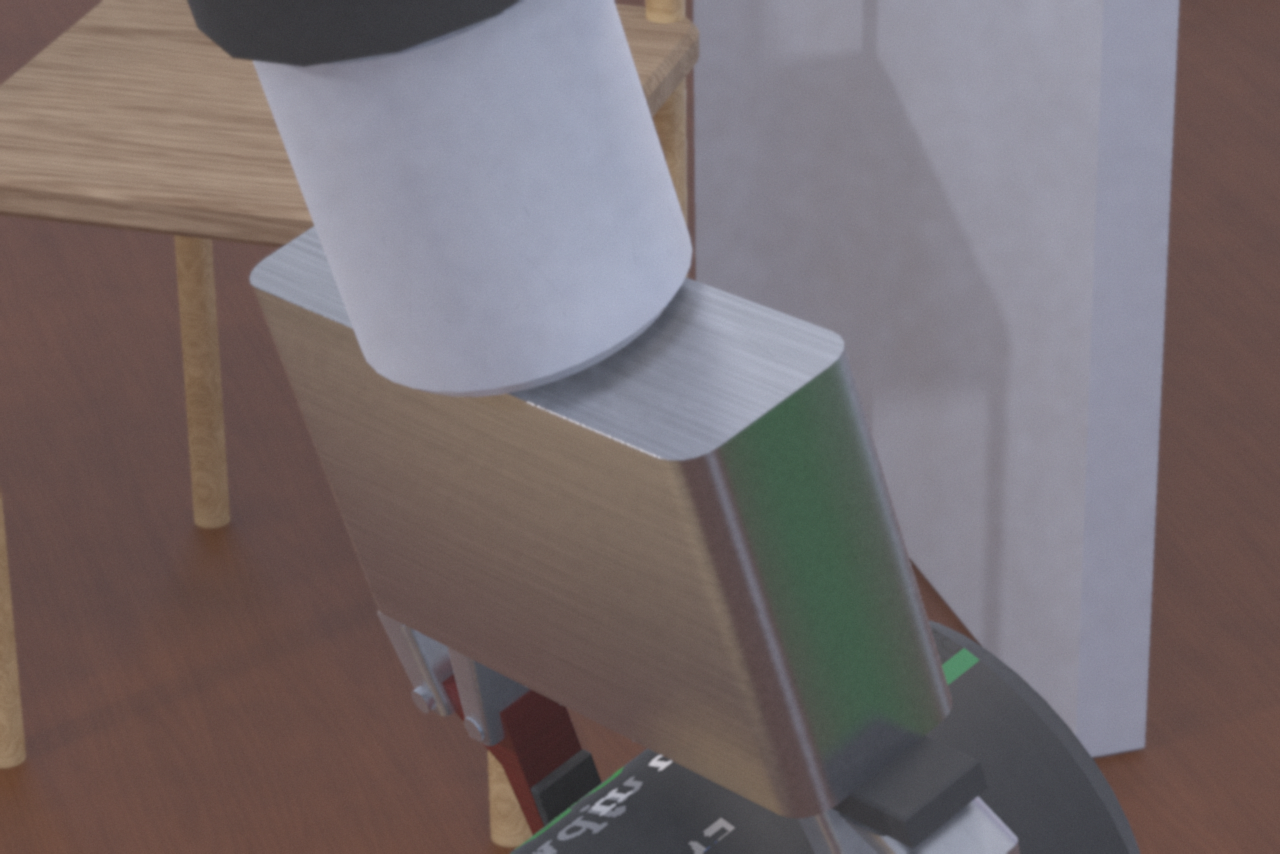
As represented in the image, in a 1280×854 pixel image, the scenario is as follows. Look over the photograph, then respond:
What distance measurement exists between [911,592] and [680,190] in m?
2.413

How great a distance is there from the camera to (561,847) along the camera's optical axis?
0.650 meters

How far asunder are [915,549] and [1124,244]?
0.490m

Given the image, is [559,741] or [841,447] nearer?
[841,447]

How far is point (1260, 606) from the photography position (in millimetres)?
3104

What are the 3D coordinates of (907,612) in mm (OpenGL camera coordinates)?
(38, -27, -591)

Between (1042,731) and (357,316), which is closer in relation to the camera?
(357,316)

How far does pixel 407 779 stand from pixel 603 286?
7.669 ft

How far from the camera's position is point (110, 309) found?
361.8 cm

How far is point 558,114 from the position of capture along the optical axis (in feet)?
1.856

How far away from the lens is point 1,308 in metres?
3.623

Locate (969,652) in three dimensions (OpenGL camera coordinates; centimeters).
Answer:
(5.3, -3.6, -66.4)

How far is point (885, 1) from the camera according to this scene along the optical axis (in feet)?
9.975

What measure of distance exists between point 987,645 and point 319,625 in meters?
0.501

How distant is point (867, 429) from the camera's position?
0.578 metres

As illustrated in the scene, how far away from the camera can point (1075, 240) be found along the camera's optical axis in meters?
2.755

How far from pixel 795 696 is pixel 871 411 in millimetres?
2633

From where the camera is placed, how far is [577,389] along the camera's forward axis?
582 mm

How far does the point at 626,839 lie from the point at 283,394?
2.830m

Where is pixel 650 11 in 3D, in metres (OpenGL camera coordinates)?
(0.007, 0.296, -2.937)
